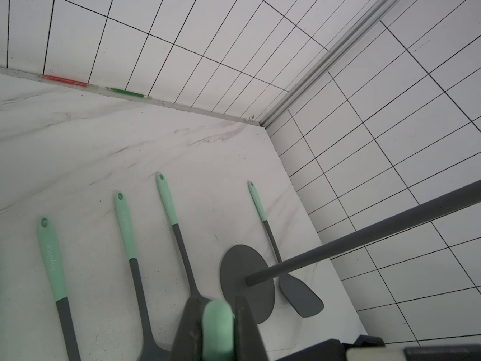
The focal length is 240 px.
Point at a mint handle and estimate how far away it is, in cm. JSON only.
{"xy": [47, 235], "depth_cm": 31.6}
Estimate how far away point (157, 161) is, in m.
0.498
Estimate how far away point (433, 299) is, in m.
0.554
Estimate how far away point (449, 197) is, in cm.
27.2
